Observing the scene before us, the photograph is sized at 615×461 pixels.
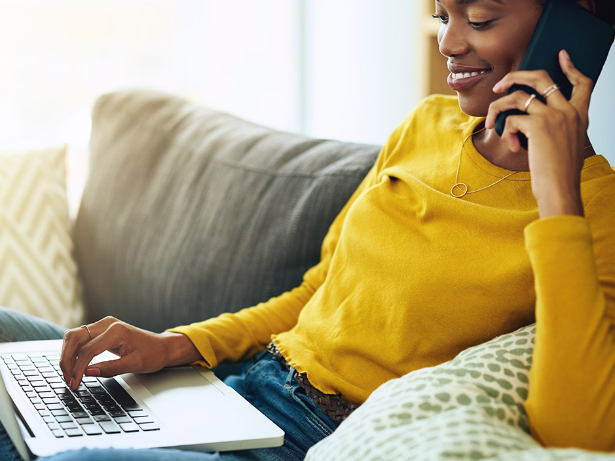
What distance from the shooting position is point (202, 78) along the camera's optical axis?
3.15m

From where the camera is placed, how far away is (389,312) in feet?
3.27

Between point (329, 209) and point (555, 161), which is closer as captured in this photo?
point (555, 161)

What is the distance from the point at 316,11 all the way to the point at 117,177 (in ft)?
5.03

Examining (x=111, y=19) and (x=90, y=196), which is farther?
(x=111, y=19)

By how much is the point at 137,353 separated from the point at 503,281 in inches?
20.4

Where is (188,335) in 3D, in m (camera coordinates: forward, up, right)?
(1.12, -0.16, -0.19)

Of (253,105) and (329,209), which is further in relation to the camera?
(253,105)

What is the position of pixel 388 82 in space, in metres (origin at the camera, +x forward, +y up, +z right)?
(2.55, 0.52, 0.28)

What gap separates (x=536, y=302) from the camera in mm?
832

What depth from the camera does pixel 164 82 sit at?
310 centimetres

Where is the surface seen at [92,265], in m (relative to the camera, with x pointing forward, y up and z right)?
(1.74, -0.09, -0.53)

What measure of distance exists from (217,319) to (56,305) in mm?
662

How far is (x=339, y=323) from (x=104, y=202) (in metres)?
0.93

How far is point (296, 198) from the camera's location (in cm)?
138

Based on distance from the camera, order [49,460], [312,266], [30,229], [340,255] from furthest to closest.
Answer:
[30,229] → [312,266] → [340,255] → [49,460]

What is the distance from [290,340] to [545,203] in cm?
48

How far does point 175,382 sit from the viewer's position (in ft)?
3.39

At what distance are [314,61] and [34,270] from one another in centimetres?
175

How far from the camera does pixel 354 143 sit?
1.48m

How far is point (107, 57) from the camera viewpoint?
295 cm

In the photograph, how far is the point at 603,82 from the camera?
1726 millimetres

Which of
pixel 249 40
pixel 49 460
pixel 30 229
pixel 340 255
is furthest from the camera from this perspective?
pixel 249 40
